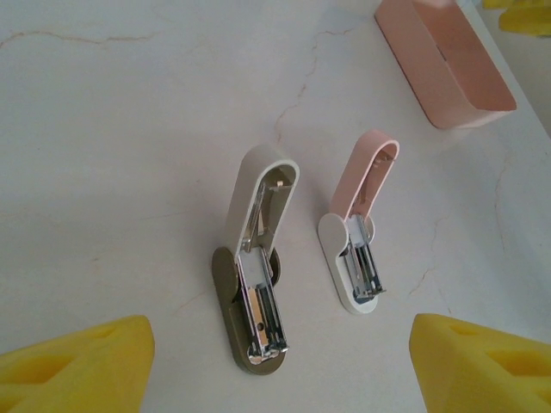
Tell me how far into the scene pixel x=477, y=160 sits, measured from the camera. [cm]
39.0 cm
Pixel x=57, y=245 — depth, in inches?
5.9 in
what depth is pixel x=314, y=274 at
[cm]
21.2 cm
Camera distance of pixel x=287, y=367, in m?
0.180 m
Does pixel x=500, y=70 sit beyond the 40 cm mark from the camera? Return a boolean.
True
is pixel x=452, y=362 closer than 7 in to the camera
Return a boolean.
True
